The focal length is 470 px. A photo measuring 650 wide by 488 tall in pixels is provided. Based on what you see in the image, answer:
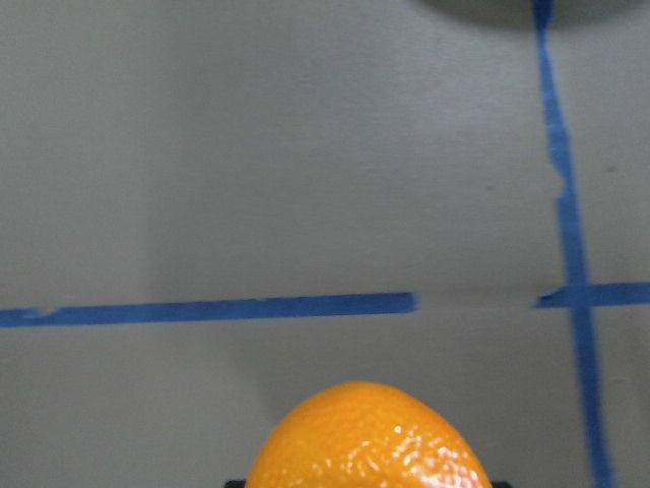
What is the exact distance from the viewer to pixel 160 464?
23.0 centimetres

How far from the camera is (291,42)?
0.802ft

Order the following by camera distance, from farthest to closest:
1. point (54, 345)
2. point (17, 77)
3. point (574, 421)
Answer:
point (17, 77) → point (54, 345) → point (574, 421)

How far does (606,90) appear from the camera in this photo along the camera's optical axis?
0.721ft

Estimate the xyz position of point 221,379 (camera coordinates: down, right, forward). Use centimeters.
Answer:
(6.7, -5.1, 23.0)

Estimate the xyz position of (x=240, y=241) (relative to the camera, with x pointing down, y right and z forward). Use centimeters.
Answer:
(-0.1, -4.3, 23.6)

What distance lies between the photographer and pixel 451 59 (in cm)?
23.2

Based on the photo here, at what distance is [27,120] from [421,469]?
0.267 m

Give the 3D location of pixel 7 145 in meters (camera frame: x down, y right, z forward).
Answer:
(-0.054, -0.178, 0.261)

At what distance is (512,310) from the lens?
0.215m

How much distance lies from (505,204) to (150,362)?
189mm

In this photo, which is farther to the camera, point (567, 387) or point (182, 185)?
point (182, 185)

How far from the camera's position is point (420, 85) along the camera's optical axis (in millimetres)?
232

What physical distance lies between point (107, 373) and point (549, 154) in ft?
0.795

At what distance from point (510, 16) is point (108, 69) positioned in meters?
0.213

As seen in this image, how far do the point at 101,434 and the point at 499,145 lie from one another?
0.795ft

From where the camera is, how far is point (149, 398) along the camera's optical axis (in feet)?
0.768

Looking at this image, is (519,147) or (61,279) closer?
(519,147)

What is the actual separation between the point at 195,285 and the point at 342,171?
0.094 metres

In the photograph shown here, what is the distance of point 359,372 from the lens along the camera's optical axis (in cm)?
22.0

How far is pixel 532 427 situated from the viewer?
0.683 ft

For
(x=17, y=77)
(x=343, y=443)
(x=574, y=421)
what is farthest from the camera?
(x=17, y=77)

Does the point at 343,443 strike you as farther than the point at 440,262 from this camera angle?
No
